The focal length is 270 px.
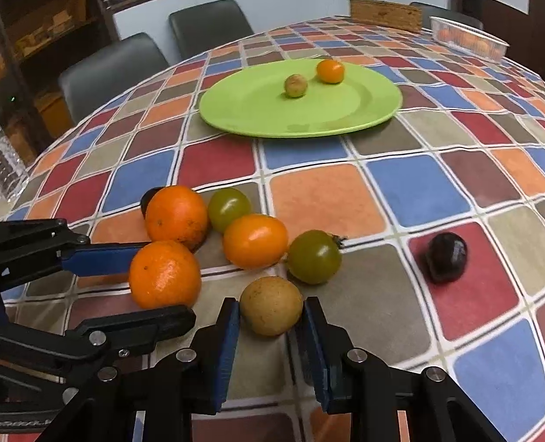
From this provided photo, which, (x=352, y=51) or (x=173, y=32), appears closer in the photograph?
(x=352, y=51)

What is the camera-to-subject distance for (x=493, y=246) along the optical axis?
0.445 ft

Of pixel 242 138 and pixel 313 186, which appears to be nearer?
pixel 313 186

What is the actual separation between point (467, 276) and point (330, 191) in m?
0.11

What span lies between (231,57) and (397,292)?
1.740ft

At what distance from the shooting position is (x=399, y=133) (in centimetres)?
22.3

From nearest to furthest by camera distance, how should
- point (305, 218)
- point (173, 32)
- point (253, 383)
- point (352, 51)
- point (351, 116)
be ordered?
1. point (253, 383)
2. point (305, 218)
3. point (351, 116)
4. point (352, 51)
5. point (173, 32)

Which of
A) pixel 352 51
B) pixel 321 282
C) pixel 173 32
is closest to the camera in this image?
pixel 321 282

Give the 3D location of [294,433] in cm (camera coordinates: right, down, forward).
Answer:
(1.0, 9.4, 9.1)

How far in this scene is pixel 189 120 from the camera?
0.29 meters

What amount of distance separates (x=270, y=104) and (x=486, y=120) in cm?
27.0

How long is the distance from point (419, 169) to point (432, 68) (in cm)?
33.7

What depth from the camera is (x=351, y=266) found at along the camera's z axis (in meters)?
0.14

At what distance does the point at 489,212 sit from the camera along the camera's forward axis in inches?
6.03

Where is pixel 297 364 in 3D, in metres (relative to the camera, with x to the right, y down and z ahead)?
(0.012, 0.067, 0.113)

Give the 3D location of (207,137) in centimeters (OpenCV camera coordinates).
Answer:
(-6.4, -8.4, 25.4)

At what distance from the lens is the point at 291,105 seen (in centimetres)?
26.6

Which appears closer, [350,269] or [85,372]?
[85,372]

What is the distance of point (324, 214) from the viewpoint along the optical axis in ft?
0.56

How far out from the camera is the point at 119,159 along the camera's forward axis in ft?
0.85

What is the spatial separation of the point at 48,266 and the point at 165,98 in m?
0.33

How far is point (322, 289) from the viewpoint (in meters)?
0.14

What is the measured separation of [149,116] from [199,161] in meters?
0.17
